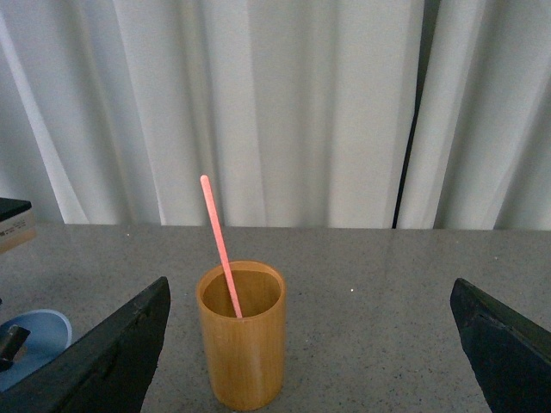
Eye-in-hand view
Prompt: camera to pixel (166,32) distance pls
Reply in plain English.
Response: The scene depth at pixel (166,32) is 18.8 in.

Prompt: camera to pixel (125,151) distance pls
Reply in plain English.
Response: The scene depth at pixel (125,151) is 24.9 in.

Prompt: camera to pixel (411,33) distance pls
Reply in plain English.
Response: The scene depth at pixel (411,33) is 18.1 in.

Prompt: camera to pixel (222,280) distance pls
Reply in plain English.
Response: The scene depth at pixel (222,280) is 13.2 in.

Prompt: camera to pixel (324,323) distance pls
Reply in plain English.
Response: The scene depth at pixel (324,323) is 17.2 in.

Prompt: camera to pixel (237,126) distance pls
Reply in plain English.
Response: The scene depth at pixel (237,126) is 21.1 in.

